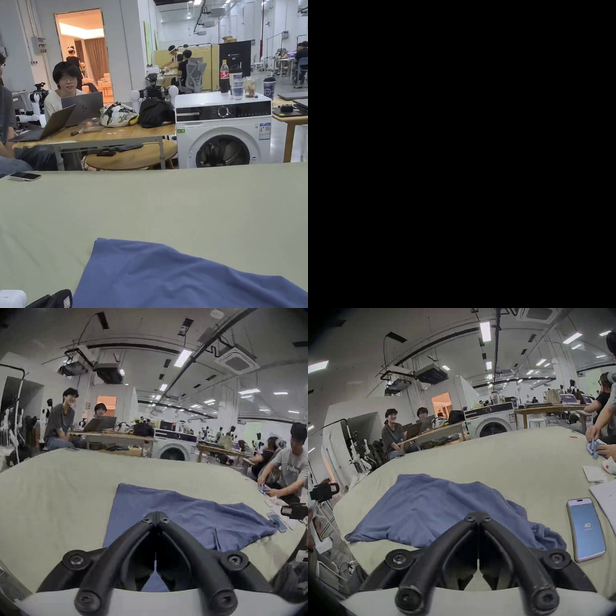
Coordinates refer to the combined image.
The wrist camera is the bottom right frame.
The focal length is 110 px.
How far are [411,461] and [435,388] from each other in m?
6.285

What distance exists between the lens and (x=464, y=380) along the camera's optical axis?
5701 mm

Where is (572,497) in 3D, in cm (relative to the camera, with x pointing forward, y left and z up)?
(18.2, -27.0, -9.0)

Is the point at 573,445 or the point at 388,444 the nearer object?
the point at 573,445

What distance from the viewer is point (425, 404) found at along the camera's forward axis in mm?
5957

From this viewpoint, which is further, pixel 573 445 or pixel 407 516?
pixel 573 445

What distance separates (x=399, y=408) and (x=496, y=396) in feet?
18.766

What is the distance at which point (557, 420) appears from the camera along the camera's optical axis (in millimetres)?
3278

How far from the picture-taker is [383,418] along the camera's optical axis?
13.807 feet

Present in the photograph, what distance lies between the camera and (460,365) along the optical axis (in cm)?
587.3

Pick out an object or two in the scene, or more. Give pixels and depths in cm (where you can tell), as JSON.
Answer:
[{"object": "phone", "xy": [586, 529]}, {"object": "shirt", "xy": [430, 508], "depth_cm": 32.4}]

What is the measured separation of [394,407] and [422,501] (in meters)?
6.259

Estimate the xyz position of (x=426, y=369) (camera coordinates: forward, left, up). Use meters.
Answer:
(3.847, 1.739, 4.093)

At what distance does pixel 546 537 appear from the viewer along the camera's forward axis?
0.134 m

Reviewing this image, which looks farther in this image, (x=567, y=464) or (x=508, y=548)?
(x=567, y=464)

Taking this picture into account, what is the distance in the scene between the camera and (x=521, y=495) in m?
0.267

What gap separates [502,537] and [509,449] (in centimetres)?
57.2

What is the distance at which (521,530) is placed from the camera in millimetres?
164
